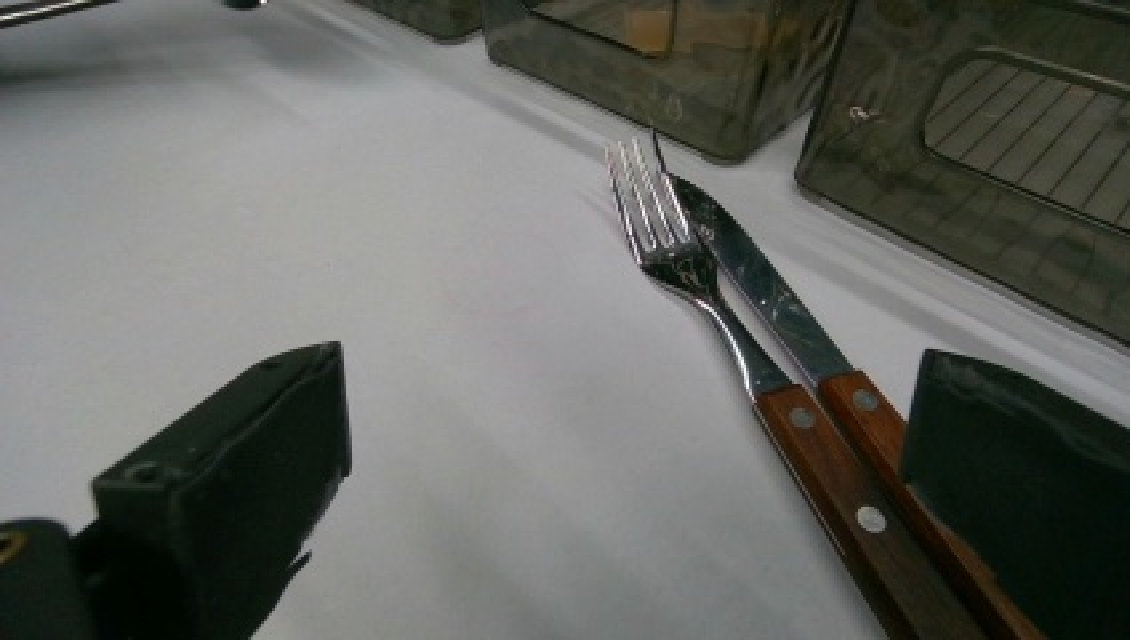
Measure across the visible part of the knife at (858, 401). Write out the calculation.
Actual size ~ 1.3 cm
Opposite edges: (834, 420), (875, 390)
Size in the image = sqrt((875 - 834)**2 + (420 - 390)**2) = 51 px
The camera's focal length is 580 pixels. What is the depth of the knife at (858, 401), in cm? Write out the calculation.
Distance = focal length * actual size / size in the image = 580 * 1.3 / 51 = 14.8 cm
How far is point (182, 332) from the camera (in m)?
0.18
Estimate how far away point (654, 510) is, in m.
0.14
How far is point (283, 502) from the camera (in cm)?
6.6
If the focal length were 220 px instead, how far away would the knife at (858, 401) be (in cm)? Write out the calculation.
Distance = focal length * actual size / size in the image = 220 * 1.3 / 51 = 5.6 cm
